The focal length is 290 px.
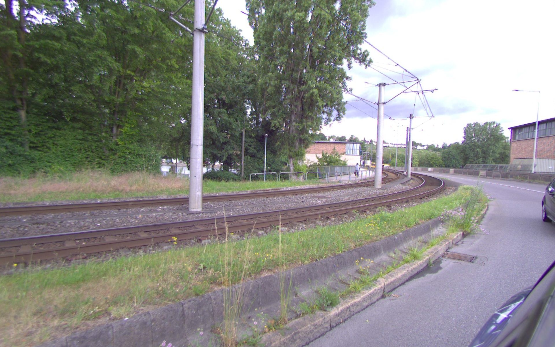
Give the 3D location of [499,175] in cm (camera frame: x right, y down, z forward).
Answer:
(3072, 72, 3914)

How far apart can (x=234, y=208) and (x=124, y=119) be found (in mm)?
9767

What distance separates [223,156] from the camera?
24.0 m

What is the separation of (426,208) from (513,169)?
135 feet

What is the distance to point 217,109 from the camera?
2322 centimetres

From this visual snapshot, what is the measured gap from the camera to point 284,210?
9383 millimetres

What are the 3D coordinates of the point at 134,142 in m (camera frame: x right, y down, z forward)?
(-8.01, -1.56, 16.48)

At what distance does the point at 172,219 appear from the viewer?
25.2 feet

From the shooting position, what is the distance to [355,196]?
1434cm

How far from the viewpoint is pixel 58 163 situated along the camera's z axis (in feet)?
46.7

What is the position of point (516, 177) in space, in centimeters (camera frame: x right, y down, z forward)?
(2916, 88, 3443)

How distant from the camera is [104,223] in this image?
6.86m

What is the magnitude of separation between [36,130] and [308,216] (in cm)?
1366

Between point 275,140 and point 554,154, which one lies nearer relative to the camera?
point 275,140

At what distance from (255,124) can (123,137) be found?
57.6 ft

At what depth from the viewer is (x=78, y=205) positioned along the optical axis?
9.48 metres

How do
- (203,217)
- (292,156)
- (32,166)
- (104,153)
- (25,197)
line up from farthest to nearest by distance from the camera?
(292,156), (104,153), (32,166), (25,197), (203,217)

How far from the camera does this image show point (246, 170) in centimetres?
2651

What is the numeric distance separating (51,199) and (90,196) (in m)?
1.23

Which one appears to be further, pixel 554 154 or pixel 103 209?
pixel 554 154

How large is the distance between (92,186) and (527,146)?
2464 inches

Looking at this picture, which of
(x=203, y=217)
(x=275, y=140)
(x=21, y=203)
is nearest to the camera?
(x=203, y=217)

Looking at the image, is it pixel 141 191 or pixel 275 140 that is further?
pixel 275 140
